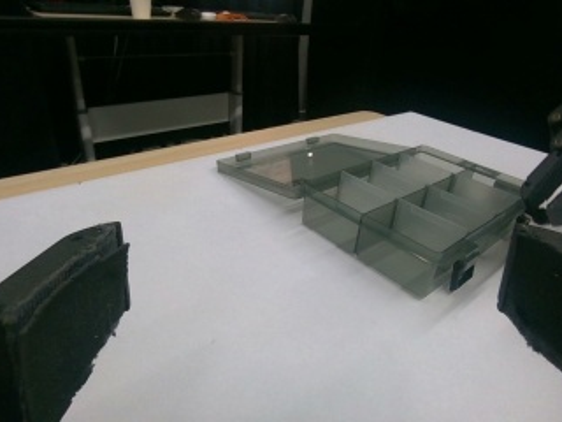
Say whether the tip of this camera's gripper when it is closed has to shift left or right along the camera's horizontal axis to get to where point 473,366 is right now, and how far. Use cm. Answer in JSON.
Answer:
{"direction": "right", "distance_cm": 10.6}

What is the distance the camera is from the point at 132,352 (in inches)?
8.53

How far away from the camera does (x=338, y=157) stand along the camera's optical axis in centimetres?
48.8

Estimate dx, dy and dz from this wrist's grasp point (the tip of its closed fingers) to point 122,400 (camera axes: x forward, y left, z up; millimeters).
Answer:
(78, 90, -88)

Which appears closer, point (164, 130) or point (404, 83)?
point (404, 83)

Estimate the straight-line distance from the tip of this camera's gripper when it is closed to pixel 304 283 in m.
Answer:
0.172

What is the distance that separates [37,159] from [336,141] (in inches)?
47.99

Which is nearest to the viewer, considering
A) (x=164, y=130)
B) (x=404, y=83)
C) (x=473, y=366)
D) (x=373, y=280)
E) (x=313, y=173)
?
(x=473, y=366)

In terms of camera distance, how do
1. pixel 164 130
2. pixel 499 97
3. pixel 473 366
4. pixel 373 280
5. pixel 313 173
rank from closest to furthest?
pixel 473 366 < pixel 373 280 < pixel 313 173 < pixel 499 97 < pixel 164 130

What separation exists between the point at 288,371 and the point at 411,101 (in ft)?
3.445

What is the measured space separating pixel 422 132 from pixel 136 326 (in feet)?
1.706

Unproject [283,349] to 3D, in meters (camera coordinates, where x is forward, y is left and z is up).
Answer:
(0.227, -0.002, -0.082)

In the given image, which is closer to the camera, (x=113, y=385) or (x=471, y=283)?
(x=113, y=385)

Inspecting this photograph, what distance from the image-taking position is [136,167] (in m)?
0.451

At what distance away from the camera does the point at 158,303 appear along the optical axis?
25.2 centimetres

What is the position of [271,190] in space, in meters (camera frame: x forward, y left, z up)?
(0.365, 0.009, 0.019)

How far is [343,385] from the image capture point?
20.9cm

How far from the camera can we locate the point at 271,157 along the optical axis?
1.544 ft

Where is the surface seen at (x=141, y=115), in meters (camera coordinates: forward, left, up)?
(1.487, 0.547, 0.375)

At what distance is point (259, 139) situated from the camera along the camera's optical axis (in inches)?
22.52

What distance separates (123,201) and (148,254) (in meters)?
0.090

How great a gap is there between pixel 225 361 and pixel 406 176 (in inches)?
9.48

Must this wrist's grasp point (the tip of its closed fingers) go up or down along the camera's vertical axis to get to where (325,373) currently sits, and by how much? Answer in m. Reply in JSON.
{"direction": "down", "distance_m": 0.084}

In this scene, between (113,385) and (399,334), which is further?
(399,334)

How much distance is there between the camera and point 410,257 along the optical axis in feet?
0.893

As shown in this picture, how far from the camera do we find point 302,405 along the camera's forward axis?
0.648 ft

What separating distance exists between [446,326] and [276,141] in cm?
36.0
